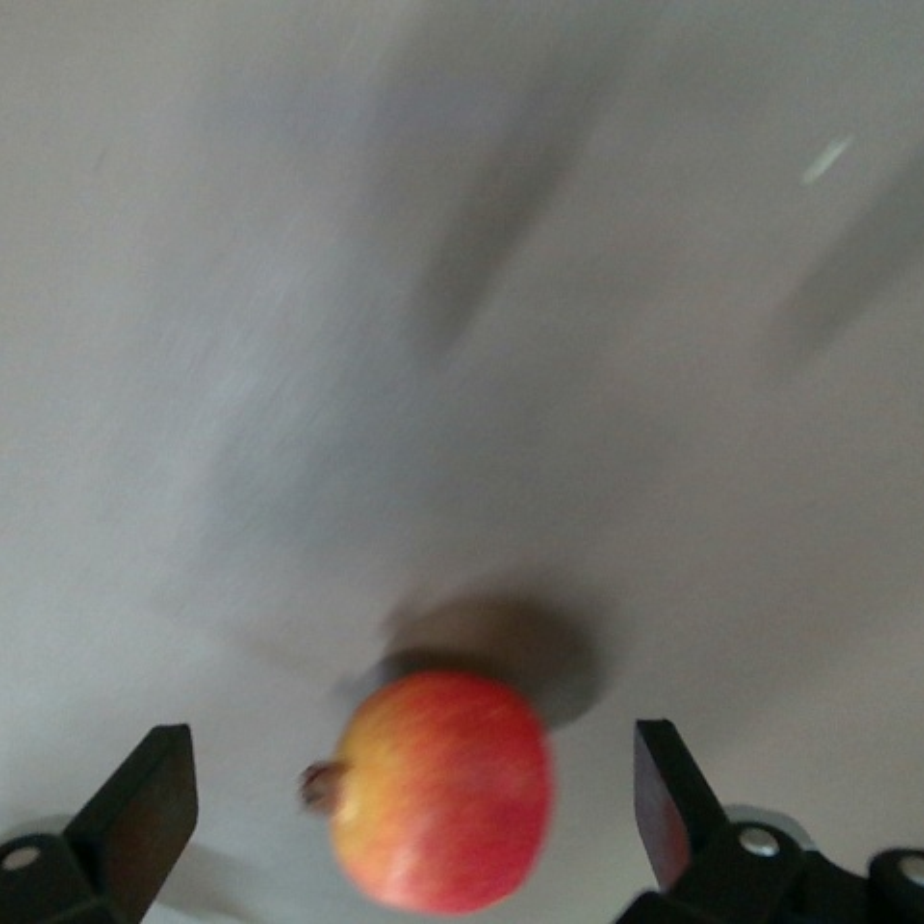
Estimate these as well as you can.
[request] Are you pointing at the pomegranate near (436, 788) closely enough that the miss is under 0.02m?
[A] No
[B] Yes
[reply] [A]
[request] Give the along-axis distance from the fingertip plane to the pomegranate near (436, 788).
[A] 0.096m
[B] 0.056m
[reply] [B]
